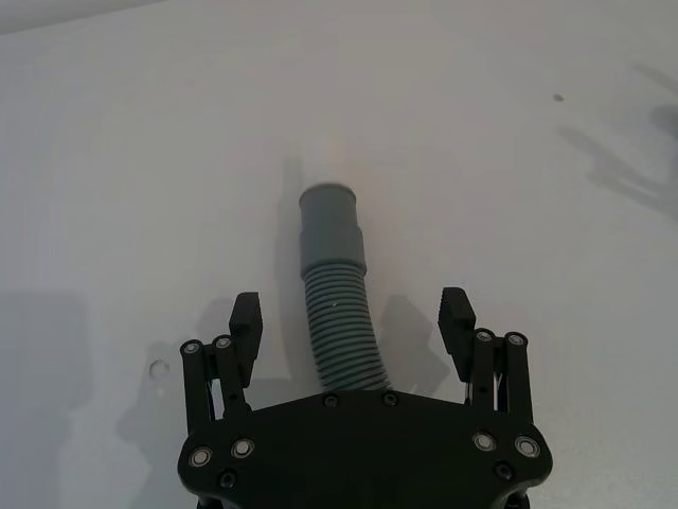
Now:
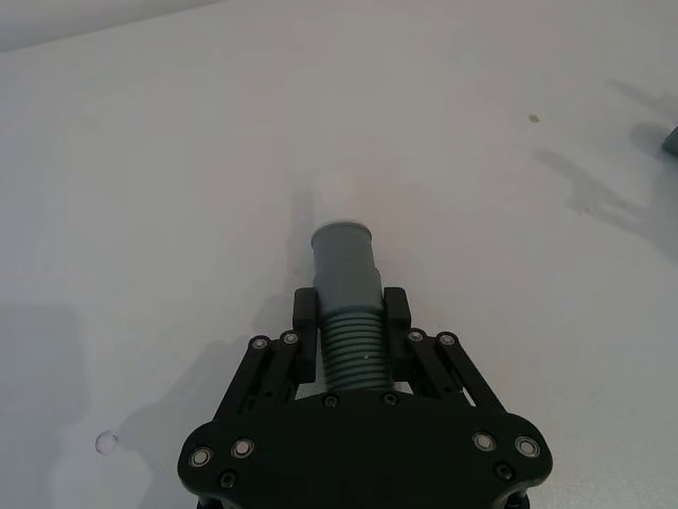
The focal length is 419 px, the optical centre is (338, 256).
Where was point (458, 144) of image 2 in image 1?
[482, 121]
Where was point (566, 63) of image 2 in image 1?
[589, 46]
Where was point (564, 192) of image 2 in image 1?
[585, 168]
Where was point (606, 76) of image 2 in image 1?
[629, 60]
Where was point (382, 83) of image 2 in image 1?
[410, 63]
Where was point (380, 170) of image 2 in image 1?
[408, 144]
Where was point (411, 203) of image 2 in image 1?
[437, 175]
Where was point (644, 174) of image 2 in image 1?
[665, 153]
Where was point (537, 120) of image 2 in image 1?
[560, 98]
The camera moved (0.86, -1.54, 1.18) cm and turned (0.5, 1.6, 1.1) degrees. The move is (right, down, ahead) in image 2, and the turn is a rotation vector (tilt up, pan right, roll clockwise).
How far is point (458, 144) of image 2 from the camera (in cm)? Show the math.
Same point in image 1: (482, 121)
Lens distortion: small
Without the rotation = (482, 121) rotated by (-0.5, -1.6, -1.1) degrees = (466, 124)
Shift in y = 124 - 144 = -20 px
Pixels from centre = 124 - 256 = -132 px
Depth = (focal length * move down - pixels from centre * move ahead) / shift = (419 * (-1.54) - (-132) * 1.18) / (-20) = (-645.26 - (-155.76)) / (-20) = -489.5 / (-20) = 24.5 cm
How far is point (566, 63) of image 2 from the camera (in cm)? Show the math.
Same point in image 1: (589, 46)
Lens distortion: small
Without the rotation = (589, 46) rotated by (-0.5, -1.6, -1.1) degrees = (568, 49)
Shift in y = 49 - 63 = -14 px
Pixels from centre = 49 - 256 = -207 px
Depth = (focal length * move down - pixels from centre * move ahead) / shift = (419 * (-1.54) - (-207) * 1.18) / (-14) = (-645.26 - (-244.26)) / (-14) = -401 / (-14) = 28.6 cm
